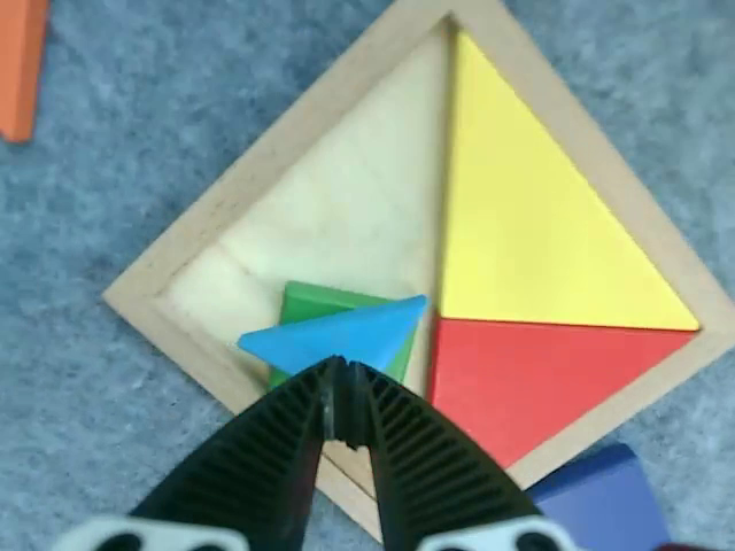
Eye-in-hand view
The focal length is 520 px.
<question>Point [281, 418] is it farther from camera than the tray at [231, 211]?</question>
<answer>no</answer>
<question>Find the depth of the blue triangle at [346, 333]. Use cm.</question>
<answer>13.2</answer>
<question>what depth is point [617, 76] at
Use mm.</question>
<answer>125</answer>
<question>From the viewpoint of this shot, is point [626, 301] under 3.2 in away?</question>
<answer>no</answer>
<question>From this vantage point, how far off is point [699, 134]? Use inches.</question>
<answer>5.1</answer>
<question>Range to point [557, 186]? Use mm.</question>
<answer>123</answer>
